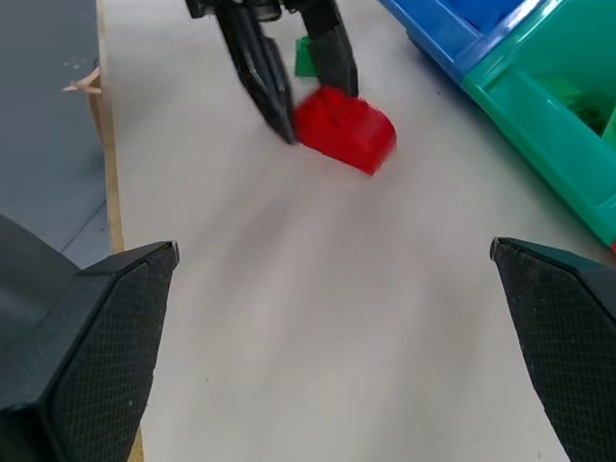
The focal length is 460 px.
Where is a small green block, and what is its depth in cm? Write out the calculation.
Position in the image: (305, 55)
Endpoints: (300, 39), (306, 76)
Size in pixels = sqrt((306 - 300)^2 + (76 - 39)^2) = 37 px
Physical size ≈ 2.2 cm
Depth = focal length * physical size / size in pixels = 460 * 2.2 / 37 = 27.4 cm
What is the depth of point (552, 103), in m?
0.225
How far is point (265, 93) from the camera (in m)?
0.227
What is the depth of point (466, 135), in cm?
27.0
